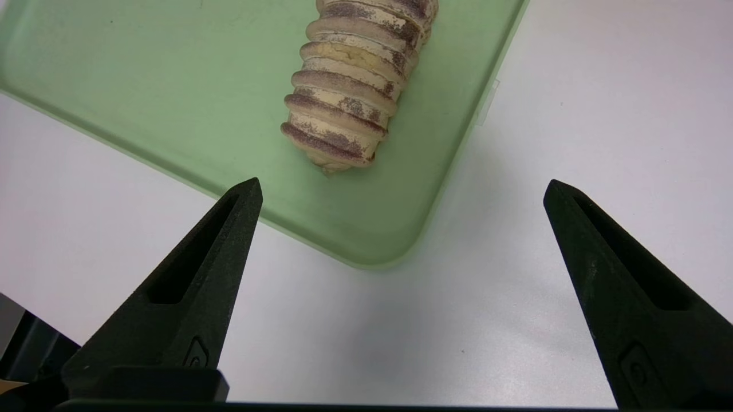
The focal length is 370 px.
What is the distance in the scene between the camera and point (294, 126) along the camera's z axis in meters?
0.213

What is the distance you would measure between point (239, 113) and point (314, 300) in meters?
0.138

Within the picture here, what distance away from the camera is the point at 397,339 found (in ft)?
0.731

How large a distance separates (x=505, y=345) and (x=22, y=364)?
515mm

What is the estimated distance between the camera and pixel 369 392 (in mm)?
223

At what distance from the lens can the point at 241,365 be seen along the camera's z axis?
0.786 ft

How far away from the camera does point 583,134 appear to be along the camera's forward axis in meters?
0.215

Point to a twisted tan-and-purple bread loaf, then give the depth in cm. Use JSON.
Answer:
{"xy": [354, 86], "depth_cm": 19.8}

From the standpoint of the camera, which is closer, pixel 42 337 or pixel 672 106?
pixel 672 106

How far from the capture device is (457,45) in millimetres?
233

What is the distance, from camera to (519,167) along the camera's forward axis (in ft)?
0.722

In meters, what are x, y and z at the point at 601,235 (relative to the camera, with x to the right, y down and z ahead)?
(0.057, 0.007, 0.091)

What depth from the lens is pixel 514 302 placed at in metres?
0.212

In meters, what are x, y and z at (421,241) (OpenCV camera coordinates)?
(0.031, 0.020, 0.226)

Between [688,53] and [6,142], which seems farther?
[6,142]

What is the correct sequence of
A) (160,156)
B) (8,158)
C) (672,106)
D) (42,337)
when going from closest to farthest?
1. (672,106)
2. (160,156)
3. (8,158)
4. (42,337)

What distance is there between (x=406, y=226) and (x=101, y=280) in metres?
0.225

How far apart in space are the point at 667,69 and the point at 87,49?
403 millimetres
